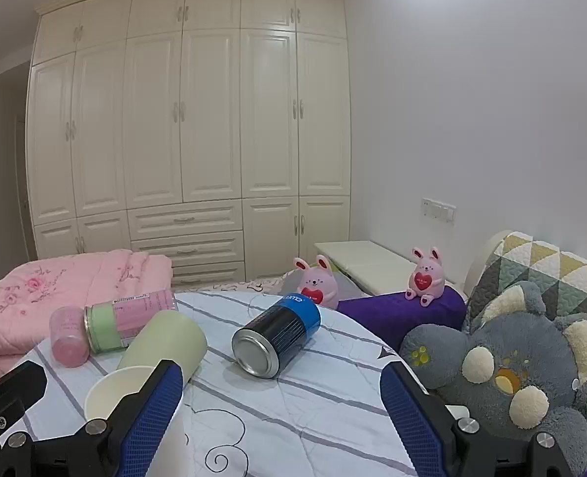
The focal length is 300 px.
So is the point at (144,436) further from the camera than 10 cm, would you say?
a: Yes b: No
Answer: b: No
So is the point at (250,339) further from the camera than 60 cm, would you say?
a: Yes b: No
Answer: b: No
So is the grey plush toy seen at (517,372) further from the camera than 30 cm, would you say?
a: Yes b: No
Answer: a: Yes
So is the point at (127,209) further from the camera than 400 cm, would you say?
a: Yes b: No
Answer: b: No
